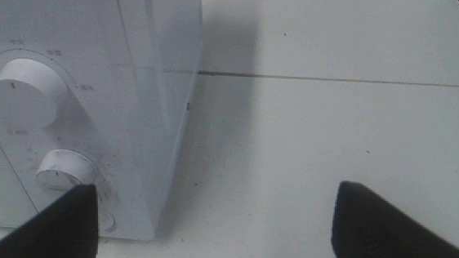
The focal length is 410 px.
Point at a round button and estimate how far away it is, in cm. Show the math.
Pixel: (28, 91)
Edges: (12, 120), (46, 65)
Apparent size = √((46 - 12)² + (120 - 65)²) = 65 px
Real size ≈ 3.8 cm
Distance from the camera = focal length × real size / apparent size = 410 × 3.8 / 65 = 24.0 cm
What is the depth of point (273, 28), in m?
0.626
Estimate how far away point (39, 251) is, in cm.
8.3
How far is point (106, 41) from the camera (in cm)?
21.6
